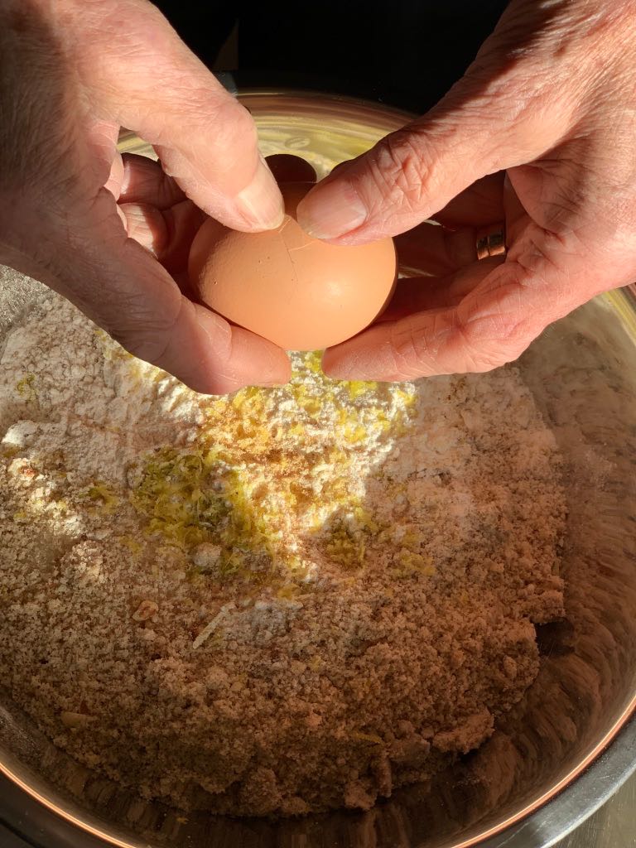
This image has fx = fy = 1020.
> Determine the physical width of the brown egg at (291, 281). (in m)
Just about 0.045 m.
